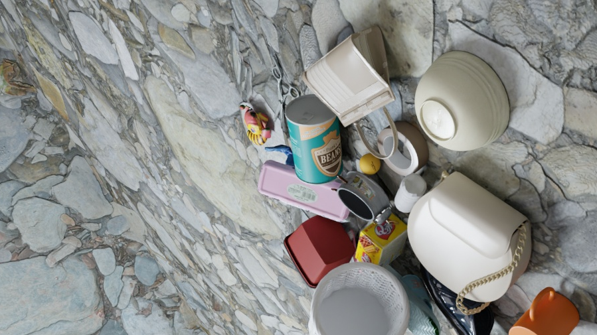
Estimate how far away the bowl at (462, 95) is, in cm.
89.3
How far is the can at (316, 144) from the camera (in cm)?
117.5
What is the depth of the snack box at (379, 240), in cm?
124.1
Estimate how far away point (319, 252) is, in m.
1.36
